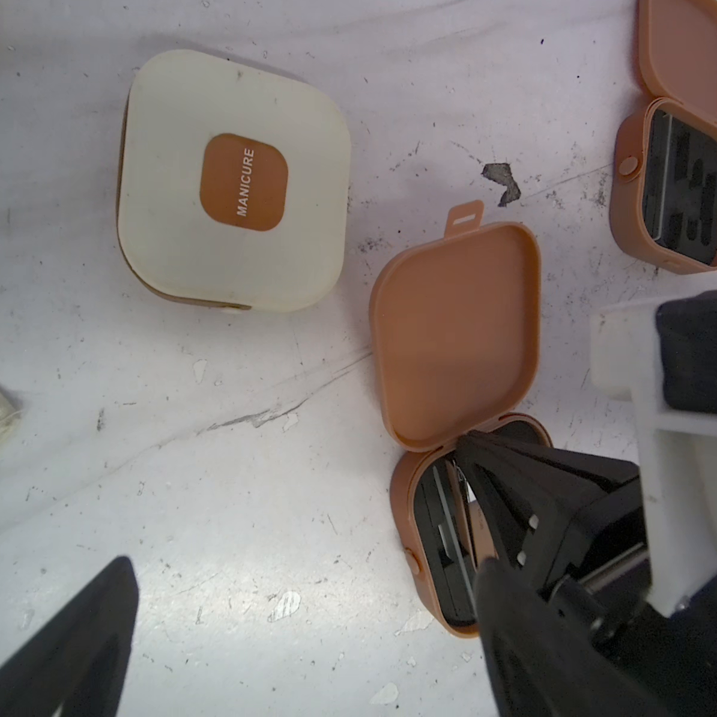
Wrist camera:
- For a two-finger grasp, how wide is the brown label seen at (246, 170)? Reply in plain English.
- It's about 1.6 inches across.
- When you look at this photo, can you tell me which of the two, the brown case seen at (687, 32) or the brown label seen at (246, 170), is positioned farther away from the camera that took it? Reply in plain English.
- That's the brown case.
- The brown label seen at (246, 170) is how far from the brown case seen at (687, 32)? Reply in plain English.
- Roughly 15.1 inches in a straight line.
